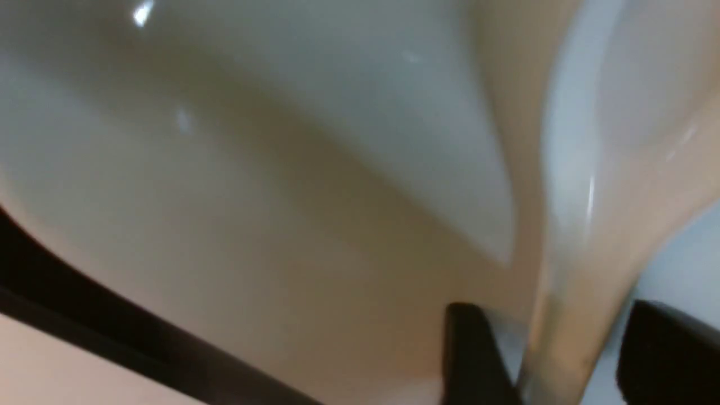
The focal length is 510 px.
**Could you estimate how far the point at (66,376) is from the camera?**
Depth: 0.138 m.

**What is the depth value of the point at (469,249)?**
Depth: 0.136 m.

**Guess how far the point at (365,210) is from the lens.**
Close to 0.132 m.

